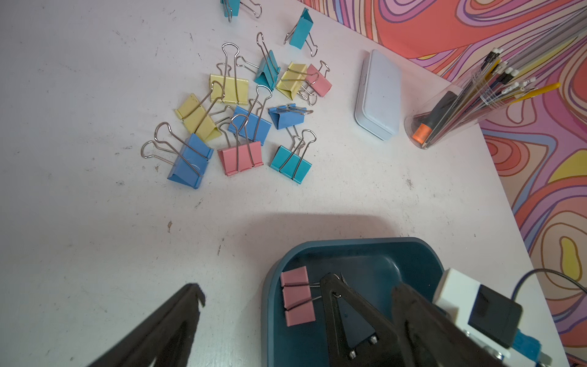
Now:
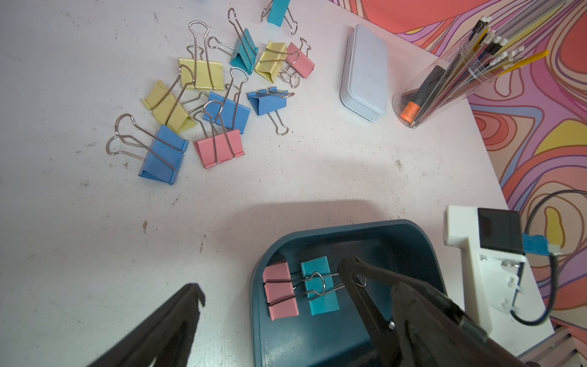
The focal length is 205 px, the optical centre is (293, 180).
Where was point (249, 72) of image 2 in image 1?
[271, 89]
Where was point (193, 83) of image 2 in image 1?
[222, 98]
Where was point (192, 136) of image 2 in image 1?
[216, 145]
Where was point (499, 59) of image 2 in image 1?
[511, 89]
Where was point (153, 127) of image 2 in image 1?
[183, 135]
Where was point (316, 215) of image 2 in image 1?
[327, 228]
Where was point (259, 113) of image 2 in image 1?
[278, 127]
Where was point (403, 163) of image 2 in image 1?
[414, 182]
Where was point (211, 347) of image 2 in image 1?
[222, 349]
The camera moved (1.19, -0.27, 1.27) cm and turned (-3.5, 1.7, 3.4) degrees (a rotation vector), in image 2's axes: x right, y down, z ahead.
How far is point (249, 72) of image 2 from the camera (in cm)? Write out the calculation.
In image 1: (271, 89)
Lens distortion: small, but non-square pixels can throw off triangulation
Estimated depth ≈ 30.5 cm
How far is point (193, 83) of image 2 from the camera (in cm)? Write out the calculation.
In image 1: (222, 98)
Lens distortion: small, but non-square pixels can throw off triangulation
Estimated depth ≈ 26.0 cm
